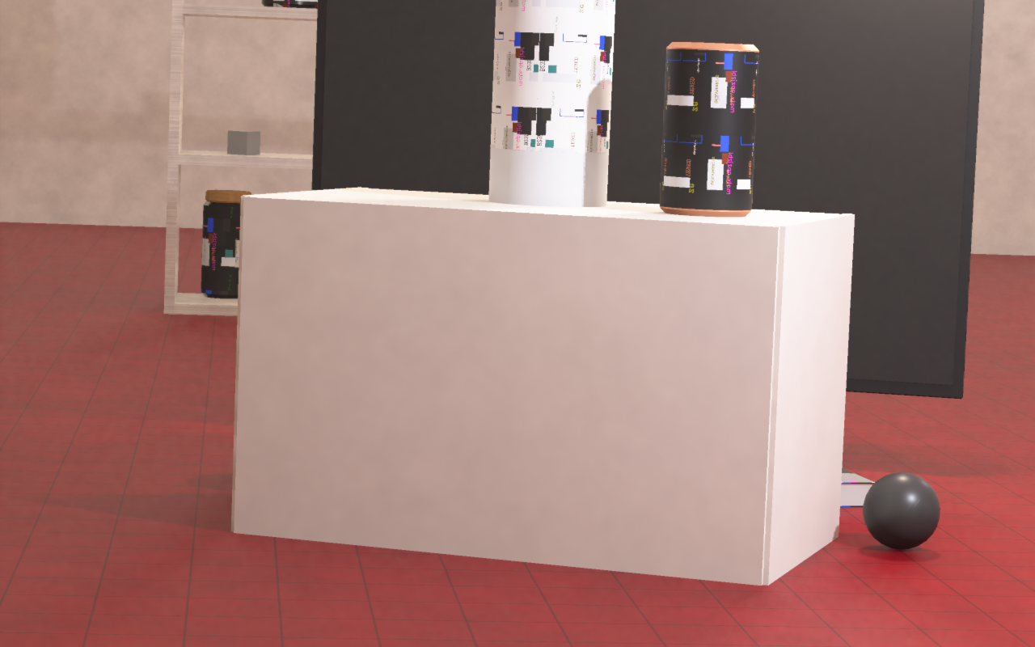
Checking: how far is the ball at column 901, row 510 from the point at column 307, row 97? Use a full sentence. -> The ball at column 901, row 510 and the point at column 307, row 97 are 367 centimetres apart.
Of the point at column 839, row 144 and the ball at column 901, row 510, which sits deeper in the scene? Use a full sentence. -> Measured from the camera, the farther of the point at column 839, row 144 and the ball at column 901, row 510 is the point at column 839, row 144.
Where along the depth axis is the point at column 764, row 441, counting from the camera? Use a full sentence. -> The depth of the point at column 764, row 441 is 183 centimetres.
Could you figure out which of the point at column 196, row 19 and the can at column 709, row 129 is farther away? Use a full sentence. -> Between the point at column 196, row 19 and the can at column 709, row 129, the greater distance from the camera belongs to the point at column 196, row 19.
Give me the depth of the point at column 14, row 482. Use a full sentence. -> The estimated depth of the point at column 14, row 482 from the camera is 216 centimetres.
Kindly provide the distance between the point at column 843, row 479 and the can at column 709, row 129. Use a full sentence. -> The distance separating the point at column 843, row 479 and the can at column 709, row 129 is roughly 42 centimetres.
